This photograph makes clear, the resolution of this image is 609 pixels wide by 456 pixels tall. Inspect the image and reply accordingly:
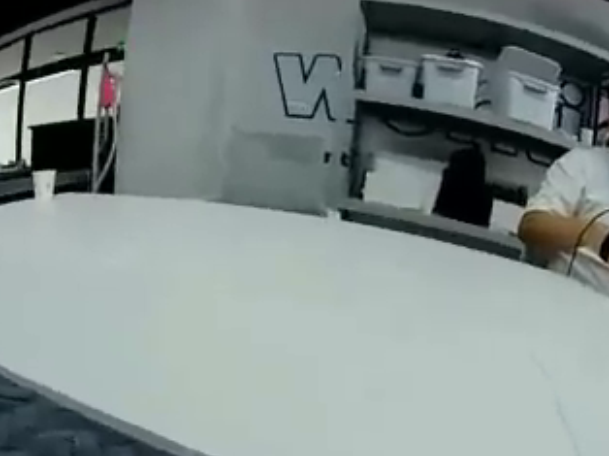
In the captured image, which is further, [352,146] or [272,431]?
[352,146]

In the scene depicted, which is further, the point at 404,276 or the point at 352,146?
the point at 352,146

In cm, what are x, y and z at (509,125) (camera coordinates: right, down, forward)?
(97.2, -54.7, 176.8)

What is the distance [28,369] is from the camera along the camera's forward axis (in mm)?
199

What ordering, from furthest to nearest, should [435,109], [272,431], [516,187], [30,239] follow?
[516,187] > [435,109] > [30,239] > [272,431]

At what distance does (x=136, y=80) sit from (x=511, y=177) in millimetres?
2555

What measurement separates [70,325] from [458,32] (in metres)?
2.451

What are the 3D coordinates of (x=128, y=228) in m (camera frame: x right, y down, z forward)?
(-0.291, -0.010, 0.647)

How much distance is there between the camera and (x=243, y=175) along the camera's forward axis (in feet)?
6.585

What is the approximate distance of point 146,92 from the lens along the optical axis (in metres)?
2.644

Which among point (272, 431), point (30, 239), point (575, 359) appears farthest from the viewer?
point (30, 239)

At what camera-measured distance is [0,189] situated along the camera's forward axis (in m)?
1.954

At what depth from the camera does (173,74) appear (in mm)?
2601

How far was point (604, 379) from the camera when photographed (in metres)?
0.301

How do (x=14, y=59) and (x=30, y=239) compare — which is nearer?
(x=30, y=239)

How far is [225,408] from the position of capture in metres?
0.200

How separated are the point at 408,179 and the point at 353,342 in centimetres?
197.1

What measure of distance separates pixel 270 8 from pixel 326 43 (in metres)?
0.485

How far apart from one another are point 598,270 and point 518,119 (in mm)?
1177

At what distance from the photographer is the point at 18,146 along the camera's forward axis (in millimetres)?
3815

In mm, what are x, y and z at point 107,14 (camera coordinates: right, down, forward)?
(-1818, -2279, 3372)

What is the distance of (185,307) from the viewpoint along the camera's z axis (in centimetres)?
33.3

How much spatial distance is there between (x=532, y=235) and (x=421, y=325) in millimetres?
773
